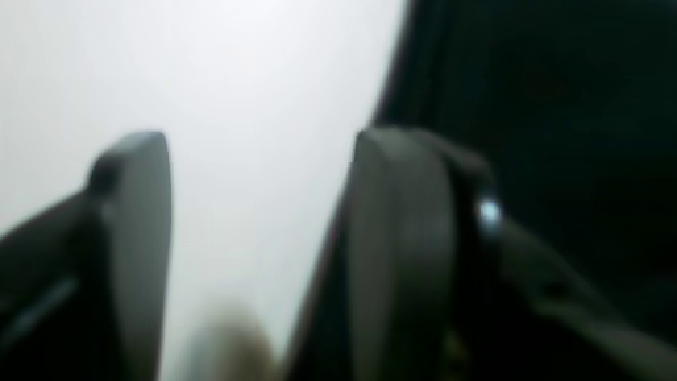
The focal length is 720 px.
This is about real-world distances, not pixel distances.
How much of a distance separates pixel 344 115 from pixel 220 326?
6.0cm

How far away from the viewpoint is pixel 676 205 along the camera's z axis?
179 mm

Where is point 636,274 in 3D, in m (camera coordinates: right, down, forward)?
(0.069, 0.020, 0.174)

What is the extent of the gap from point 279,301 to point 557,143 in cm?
7.5

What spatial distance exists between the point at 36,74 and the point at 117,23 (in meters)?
0.023

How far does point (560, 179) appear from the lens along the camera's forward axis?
0.172 metres

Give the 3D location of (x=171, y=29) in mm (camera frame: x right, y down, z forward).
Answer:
(-41, -39, 172)

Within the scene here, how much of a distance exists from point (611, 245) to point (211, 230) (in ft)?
0.307

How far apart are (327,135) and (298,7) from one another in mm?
34

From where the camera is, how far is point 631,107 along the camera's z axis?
0.180 metres

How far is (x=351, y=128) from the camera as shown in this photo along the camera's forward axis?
17.9 cm

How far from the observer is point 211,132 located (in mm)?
169

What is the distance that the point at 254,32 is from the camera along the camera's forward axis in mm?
178

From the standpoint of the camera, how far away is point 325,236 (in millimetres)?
171

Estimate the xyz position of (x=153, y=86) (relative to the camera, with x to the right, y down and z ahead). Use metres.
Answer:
(-0.044, -0.025, 0.167)

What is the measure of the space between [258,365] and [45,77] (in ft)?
0.270

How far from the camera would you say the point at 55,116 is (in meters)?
0.159

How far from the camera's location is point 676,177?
0.590ft
